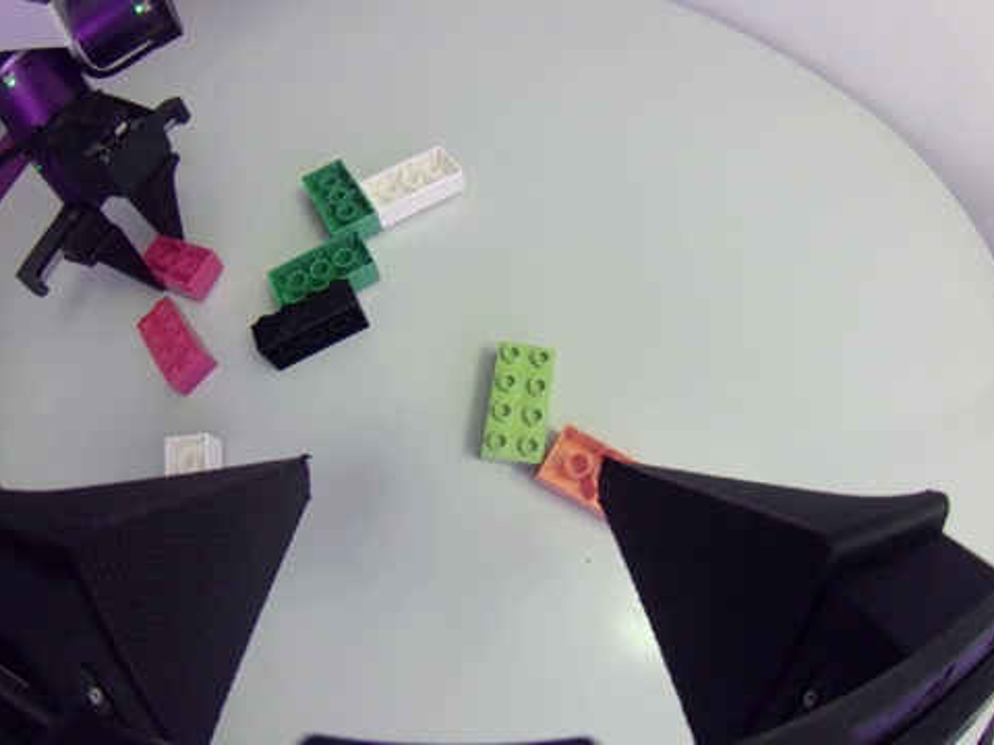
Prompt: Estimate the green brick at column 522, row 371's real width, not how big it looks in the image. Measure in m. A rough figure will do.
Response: Best guess: 0.03 meters.

